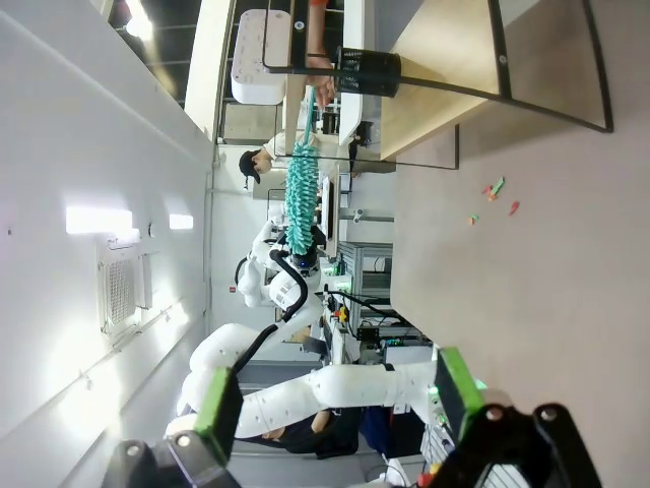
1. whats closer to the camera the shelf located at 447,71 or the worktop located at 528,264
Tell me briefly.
The shelf, by the look of it.
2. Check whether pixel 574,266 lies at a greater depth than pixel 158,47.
No.
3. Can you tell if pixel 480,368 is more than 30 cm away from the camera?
Yes.
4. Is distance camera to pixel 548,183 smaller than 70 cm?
Yes.
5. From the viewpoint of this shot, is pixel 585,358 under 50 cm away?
Yes.
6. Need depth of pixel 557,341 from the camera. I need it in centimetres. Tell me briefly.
About 41.9 cm from the camera.
